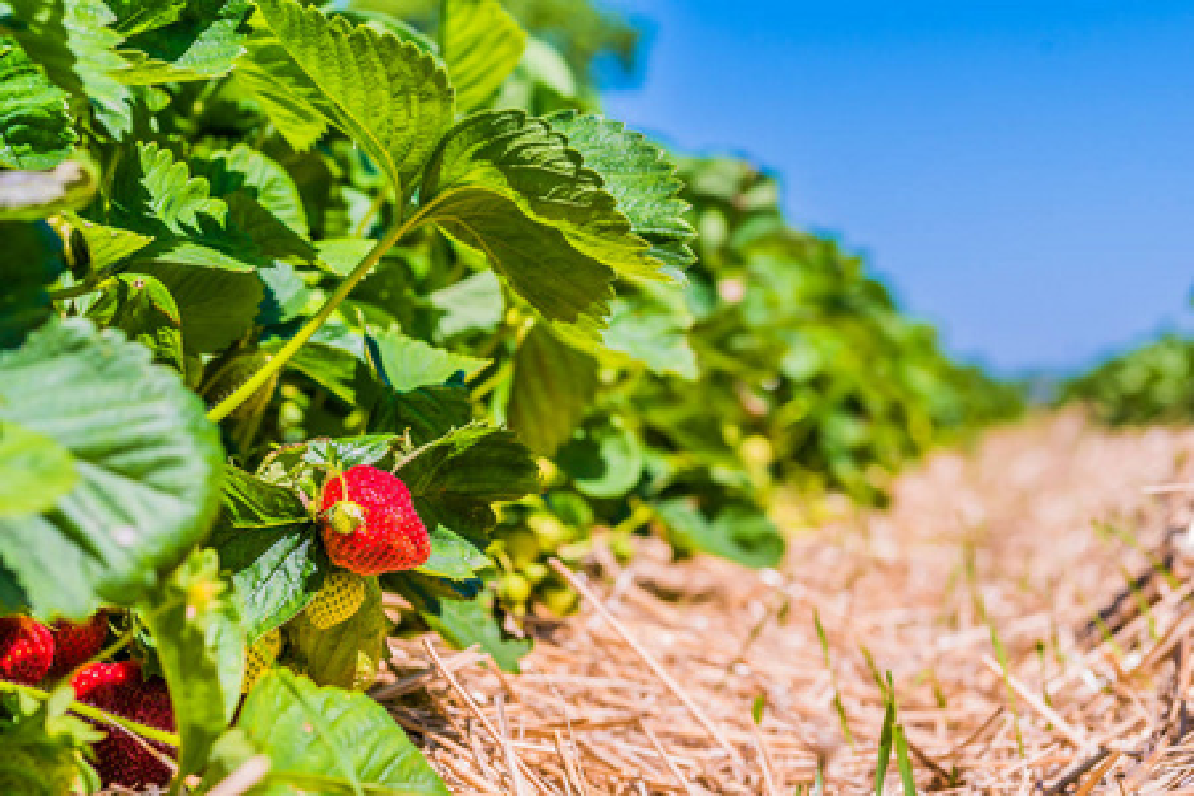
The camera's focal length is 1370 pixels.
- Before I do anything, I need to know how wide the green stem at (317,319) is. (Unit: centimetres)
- 0.3 cm or so.
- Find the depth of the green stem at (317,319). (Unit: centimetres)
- Around 37.6 cm.
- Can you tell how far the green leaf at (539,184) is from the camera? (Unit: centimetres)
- It's about 35.2 cm away.
